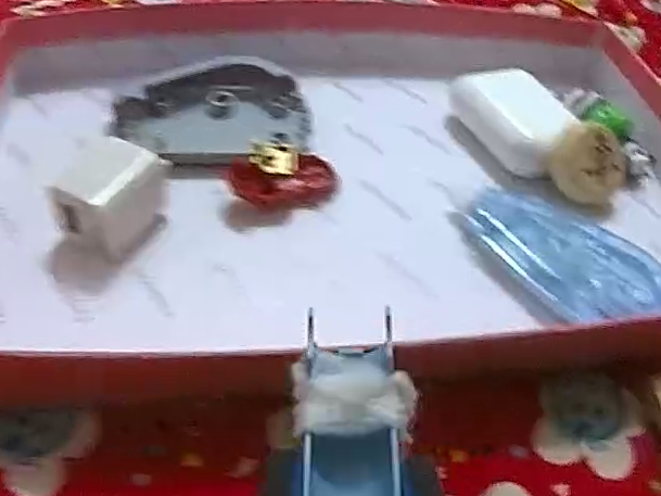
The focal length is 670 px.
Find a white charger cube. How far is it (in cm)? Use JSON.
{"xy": [105, 202], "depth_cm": 18.5}
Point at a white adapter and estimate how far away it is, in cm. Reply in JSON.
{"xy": [507, 121], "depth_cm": 23.9}
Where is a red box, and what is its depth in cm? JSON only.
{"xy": [154, 370], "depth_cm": 15.3}
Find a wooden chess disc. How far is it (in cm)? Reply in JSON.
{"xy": [588, 164], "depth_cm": 22.9}
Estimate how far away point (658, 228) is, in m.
0.241
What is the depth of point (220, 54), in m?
0.270
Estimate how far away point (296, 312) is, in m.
0.196
